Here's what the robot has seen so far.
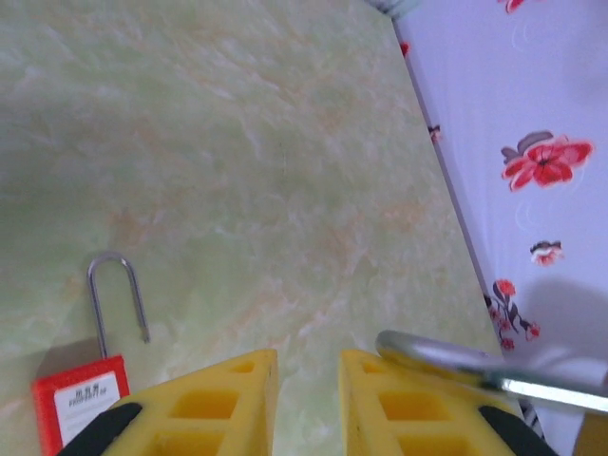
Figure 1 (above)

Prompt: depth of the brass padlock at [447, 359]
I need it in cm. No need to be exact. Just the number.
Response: 7

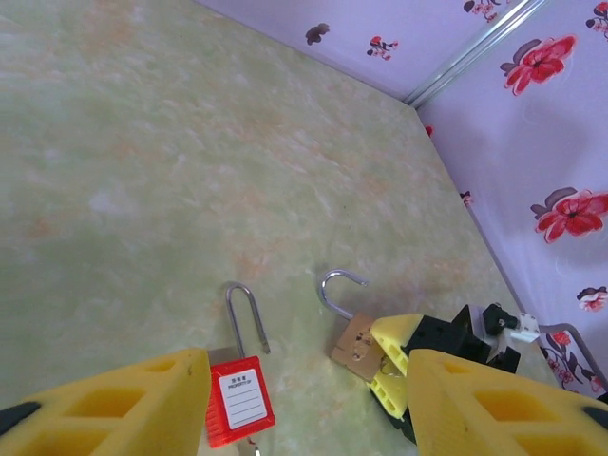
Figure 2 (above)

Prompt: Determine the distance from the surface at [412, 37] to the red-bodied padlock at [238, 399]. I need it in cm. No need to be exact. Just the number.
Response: 68

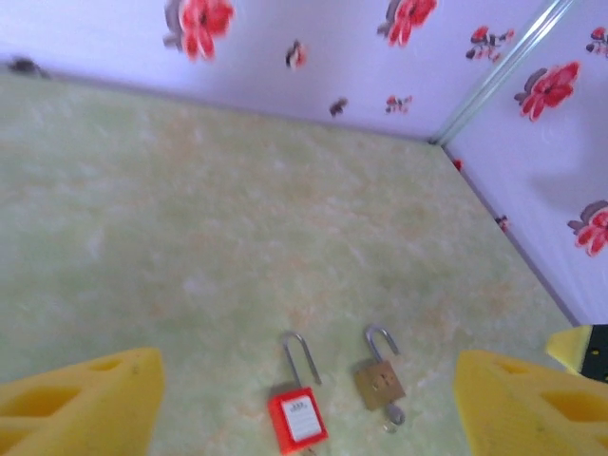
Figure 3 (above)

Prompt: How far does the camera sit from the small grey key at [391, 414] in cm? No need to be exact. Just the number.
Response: 38

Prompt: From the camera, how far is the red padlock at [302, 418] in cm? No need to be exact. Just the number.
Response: 32

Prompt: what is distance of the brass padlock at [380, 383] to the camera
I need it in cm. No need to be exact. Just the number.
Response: 38

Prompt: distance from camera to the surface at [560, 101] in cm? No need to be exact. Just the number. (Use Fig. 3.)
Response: 69

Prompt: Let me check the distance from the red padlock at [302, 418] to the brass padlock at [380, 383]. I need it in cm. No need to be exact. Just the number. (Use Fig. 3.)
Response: 10

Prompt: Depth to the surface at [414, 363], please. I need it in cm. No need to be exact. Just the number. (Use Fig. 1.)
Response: 7

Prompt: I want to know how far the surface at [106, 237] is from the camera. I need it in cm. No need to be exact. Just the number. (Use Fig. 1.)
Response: 23

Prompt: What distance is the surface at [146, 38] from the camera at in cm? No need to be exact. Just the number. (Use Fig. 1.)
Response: 29

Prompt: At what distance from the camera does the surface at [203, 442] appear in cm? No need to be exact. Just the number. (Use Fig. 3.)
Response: 29

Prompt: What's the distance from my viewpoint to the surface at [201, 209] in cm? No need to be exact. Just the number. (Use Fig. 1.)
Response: 28

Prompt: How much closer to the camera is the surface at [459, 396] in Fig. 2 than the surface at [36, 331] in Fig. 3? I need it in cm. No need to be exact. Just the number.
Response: 22

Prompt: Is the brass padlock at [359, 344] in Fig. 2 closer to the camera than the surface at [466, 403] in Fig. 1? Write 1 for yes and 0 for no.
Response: 0

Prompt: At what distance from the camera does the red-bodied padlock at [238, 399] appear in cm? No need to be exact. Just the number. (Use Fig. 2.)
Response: 23

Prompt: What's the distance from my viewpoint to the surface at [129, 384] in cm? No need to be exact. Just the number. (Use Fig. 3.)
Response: 7

